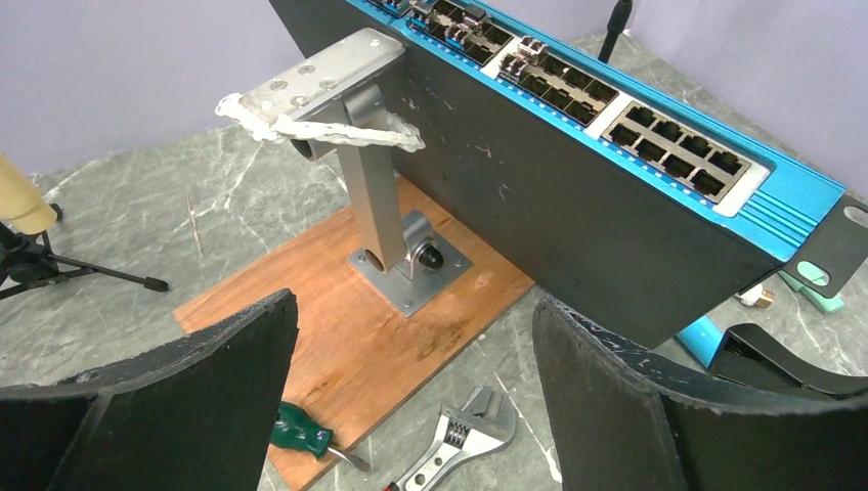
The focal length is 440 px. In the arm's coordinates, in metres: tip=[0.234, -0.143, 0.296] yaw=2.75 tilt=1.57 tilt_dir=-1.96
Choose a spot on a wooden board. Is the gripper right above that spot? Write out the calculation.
Wooden board: pixel (372, 353)
Going straight down, the gripper lands at: (405, 478)
Offset right in the picture: about -0.038 m
Offset up in the picture: about 0.108 m
Picture right, in the arm's axes = (cos(yaw), sin(yaw)) = (cos(2.75), sin(2.75)) = (-0.924, 0.382)
Picture up, in the arm's axes = (-sin(yaw), cos(yaw)) = (-0.382, -0.924)
Move = offset right * picture right + offset up * picture up = -0.038 * (-0.924, 0.382) + 0.108 * (-0.382, -0.924) = (-0.006, -0.114) m
Target = tip + move = (0.234, -0.143) + (-0.006, -0.114) = (0.228, -0.257) m
Length of the move = sqrt((-0.006)^2 + (-0.114)^2) = 0.114 m
Lined up (within 0.02 m)? 0.114 >= 0.02, so no
